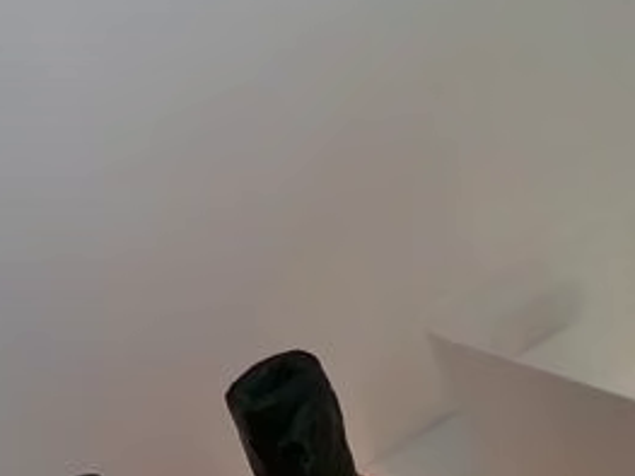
So how far is pixel x=240, y=25 from pixel x=261, y=102? Use centimeters. Return JSON.
Answer: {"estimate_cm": 4.5}
Which of these is closer to the viewer: pixel x=500, y=411 or pixel x=496, y=10? Return JSON.
Answer: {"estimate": "pixel x=500, y=411"}
In this picture, how far from the camera is pixel x=109, y=114? Use centimeters. Return JSON.
Answer: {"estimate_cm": 50.7}
Estimate how far from the lens pixel x=240, y=25 is. Use centimeters. Return JSON.
Answer: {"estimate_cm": 53.9}
How far into the scene is pixel x=261, y=102, counting from the camera? Use centimeters. Return JSON.
Answer: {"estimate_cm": 55.3}
